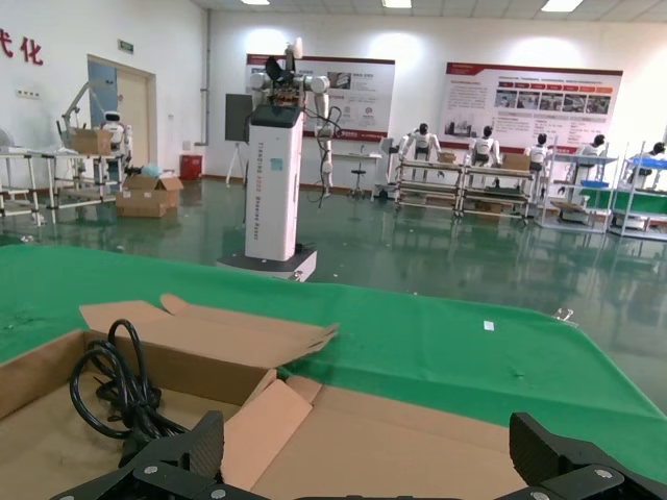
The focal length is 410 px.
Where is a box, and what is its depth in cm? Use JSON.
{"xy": [147, 197], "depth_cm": 481.0}
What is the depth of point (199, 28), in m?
6.837
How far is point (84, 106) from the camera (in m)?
5.215
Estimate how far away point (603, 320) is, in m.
2.809
